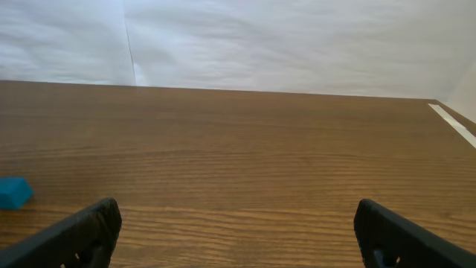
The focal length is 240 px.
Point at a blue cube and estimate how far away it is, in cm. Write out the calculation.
Pixel: (13, 192)
Opposite edges: (16, 177), (16, 208)
Span in pixels = 208 - 177 = 31 px
Physical span ≈ 3.8 cm
Distance from the camera = focal length * physical span / span in pixels = 240 * 3.8 / 31 = 29.4 cm
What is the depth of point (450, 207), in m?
0.34
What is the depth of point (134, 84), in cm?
62.4
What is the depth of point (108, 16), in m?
0.53
